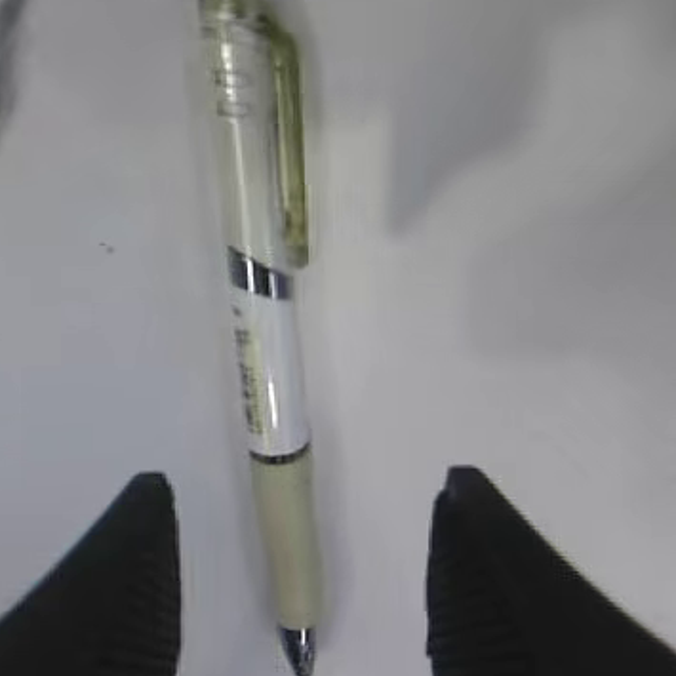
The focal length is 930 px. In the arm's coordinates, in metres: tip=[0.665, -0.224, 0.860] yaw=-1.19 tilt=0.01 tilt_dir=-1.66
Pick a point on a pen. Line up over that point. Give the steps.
Pen: at (252, 52)
Where the gripper would land: (289, 316)
Offset right in the image ≈ -0.006 m
Offset up in the image ≈ 0.046 m
Image right, in the arm's axes = (cos(yaw), sin(yaw)) = (cos(-1.19), sin(-1.19)) = (0.372, -0.928)
Image up, in the arm's axes = (-sin(yaw), cos(yaw)) = (0.928, 0.372)
Move = offset right × image right + offset up × image up = -0.006 × (0.372, -0.928) + 0.046 × (0.928, 0.372) = (0.040, 0.023) m
Goal = tip + move = (0.665, -0.224) + (0.040, 0.023) = (0.705, -0.201) m
Distance to move = √(0.040² + 0.023²) = 0.046 m
Lined up before the move (within 0.02 m)? 0.046 ≥ 0.02, so no
